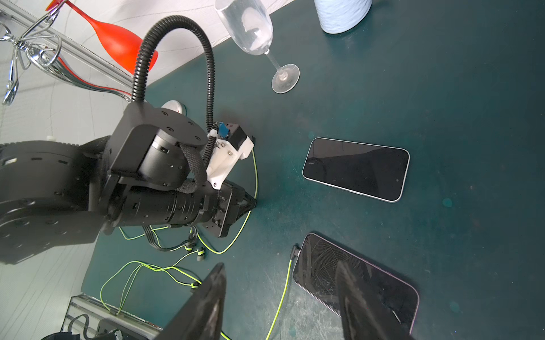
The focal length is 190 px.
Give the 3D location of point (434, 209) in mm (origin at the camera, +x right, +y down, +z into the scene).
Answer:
(190, 48, 230)

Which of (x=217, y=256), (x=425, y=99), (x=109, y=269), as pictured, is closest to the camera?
(x=425, y=99)

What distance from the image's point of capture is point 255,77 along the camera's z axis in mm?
476

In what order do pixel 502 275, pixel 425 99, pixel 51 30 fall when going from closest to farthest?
pixel 502 275 < pixel 425 99 < pixel 51 30

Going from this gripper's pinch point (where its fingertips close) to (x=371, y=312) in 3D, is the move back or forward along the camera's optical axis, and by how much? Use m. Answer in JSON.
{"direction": "back", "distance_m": 0.031}

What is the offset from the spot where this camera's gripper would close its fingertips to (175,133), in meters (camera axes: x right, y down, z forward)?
(-0.091, -0.078, 0.074)

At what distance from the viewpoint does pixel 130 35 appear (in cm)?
45.6

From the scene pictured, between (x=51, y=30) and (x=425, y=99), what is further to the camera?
(x=51, y=30)

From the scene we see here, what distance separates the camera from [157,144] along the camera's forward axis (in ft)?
0.539

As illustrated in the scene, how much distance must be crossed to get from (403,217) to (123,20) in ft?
2.750

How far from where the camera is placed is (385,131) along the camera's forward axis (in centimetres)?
28.5

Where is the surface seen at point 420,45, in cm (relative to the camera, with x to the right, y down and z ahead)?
(22.4, -17.7, 29.8)

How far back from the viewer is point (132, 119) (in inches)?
6.17

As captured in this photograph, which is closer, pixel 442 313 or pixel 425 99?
pixel 442 313

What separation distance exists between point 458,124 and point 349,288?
0.280 meters

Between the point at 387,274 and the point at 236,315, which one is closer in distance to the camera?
the point at 387,274

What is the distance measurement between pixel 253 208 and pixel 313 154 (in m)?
0.145

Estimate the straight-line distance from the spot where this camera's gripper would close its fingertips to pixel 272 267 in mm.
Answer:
234

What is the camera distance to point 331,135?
0.327 m

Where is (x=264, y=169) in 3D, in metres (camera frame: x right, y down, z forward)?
(-0.024, 0.004, 0.376)

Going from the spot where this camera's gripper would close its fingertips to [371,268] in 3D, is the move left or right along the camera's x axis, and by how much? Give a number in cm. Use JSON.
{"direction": "right", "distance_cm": 11.9}

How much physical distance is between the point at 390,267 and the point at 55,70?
69.6 centimetres

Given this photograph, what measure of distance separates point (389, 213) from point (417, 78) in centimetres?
19.4

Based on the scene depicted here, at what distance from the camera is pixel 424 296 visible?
0.694ft

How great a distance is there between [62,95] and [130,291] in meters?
0.621

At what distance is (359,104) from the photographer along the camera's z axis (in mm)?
319

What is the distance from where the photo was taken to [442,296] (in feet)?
0.672
